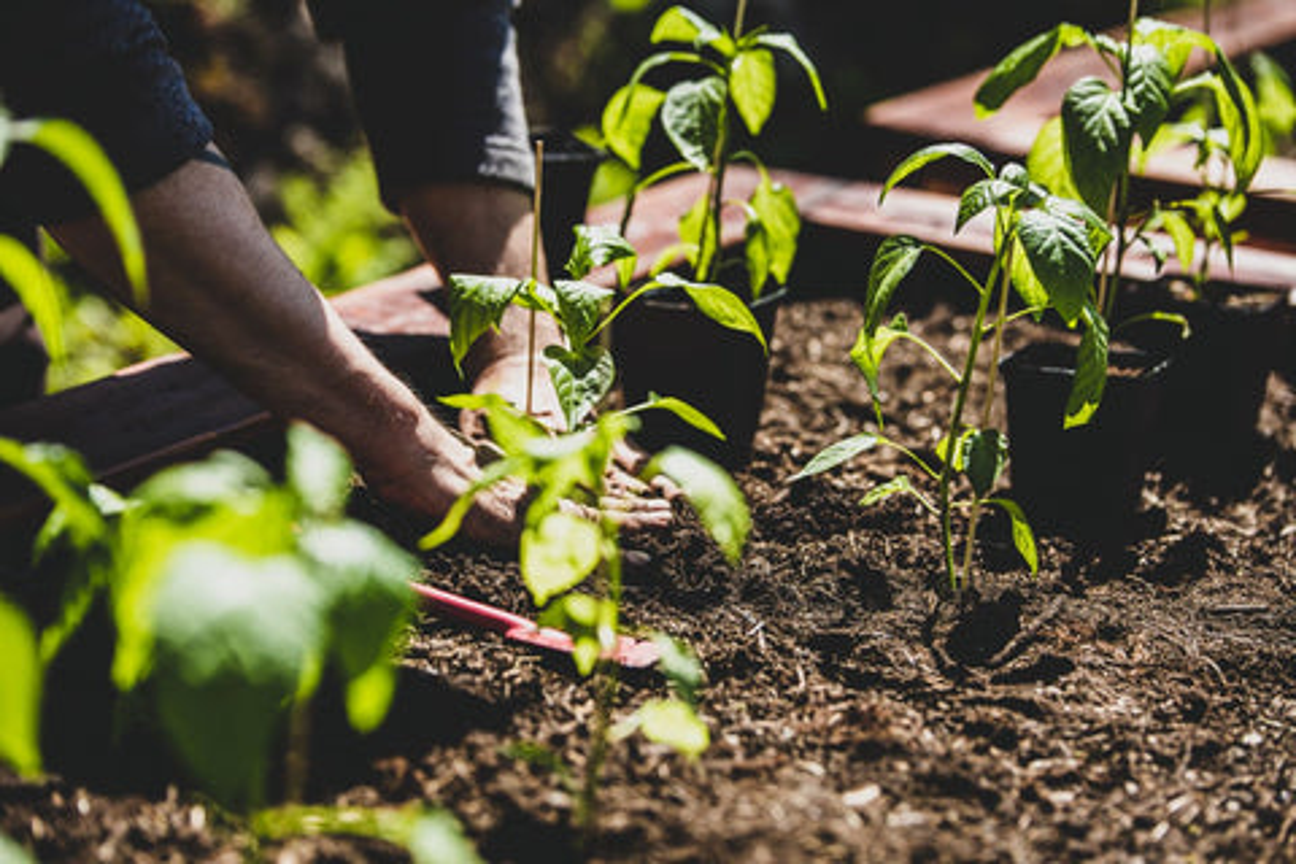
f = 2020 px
- Need the camera-distance difference: pixel [954, 306] minus the green leaf near [230, 660]. A rough figure will do. Write numbers in words.
- Ninety centimetres.
- Range to the garden tool? A rough figure will do. Write numbers in words.
- One hundred fifteen centimetres.
- Which sits further from the lens, the seedling transplanted in soil near [1040, 279] or the plastic nursery pot near [1081, 454]?
- The plastic nursery pot.
- Pixel [1086, 514] is how far from the camera? A rough figure will do. Write numbers in words.
- One hundred twenty-nine centimetres.
- Guess how far pixel [835, 527] is from the lens. A rough figure will do. Write numbers in words.
- One hundred twenty-nine centimetres.
- Give me the depth of pixel [1208, 662]. A rough figure will do. Write numbers in words.
- One hundred fifteen centimetres.
